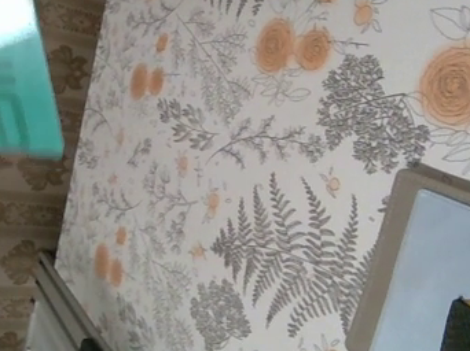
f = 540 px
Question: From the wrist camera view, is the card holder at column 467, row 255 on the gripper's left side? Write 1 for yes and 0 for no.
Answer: 0

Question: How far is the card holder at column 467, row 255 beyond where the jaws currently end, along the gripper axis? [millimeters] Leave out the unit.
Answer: 119

